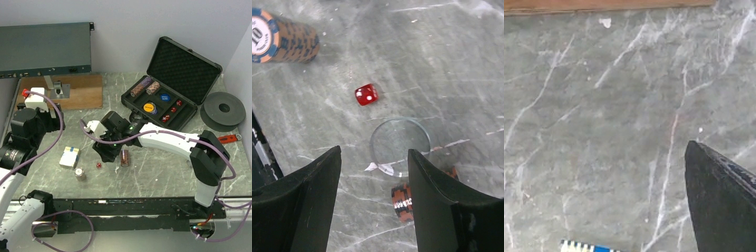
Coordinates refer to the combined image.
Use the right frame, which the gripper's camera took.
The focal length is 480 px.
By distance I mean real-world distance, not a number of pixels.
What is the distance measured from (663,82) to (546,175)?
13.9 centimetres

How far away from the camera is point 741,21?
485 mm

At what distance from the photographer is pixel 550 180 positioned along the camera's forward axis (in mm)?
413

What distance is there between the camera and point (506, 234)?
39.4 cm

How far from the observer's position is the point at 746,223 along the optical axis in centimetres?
10.0

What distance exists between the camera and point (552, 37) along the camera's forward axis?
1.488ft

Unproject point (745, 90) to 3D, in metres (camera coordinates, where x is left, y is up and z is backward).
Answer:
(-0.106, 0.034, -0.463)

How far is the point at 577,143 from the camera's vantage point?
42.5 cm

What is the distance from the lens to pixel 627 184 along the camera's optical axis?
16.56 inches

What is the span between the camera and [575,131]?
16.87 inches

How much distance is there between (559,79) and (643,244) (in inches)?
6.43

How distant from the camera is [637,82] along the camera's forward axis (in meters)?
0.450

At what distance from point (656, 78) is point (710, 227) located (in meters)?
0.337

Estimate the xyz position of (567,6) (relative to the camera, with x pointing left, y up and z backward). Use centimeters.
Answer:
(6.1, 11.5, -45.3)

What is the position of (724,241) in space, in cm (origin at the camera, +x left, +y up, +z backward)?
(-2.1, -2.6, -11.5)
